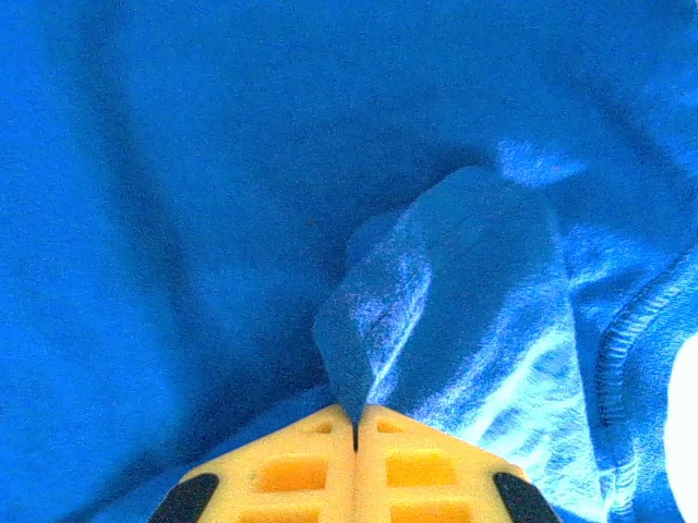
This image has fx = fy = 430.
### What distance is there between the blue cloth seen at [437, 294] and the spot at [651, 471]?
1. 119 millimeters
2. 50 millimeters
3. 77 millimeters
1

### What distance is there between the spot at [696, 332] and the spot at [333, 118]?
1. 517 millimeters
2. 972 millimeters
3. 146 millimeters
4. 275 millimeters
3

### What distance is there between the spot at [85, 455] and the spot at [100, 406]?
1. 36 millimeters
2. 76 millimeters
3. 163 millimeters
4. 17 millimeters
4

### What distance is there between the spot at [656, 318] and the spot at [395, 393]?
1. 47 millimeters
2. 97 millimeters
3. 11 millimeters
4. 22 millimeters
2

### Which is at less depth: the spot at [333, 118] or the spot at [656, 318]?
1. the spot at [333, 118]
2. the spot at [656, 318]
1

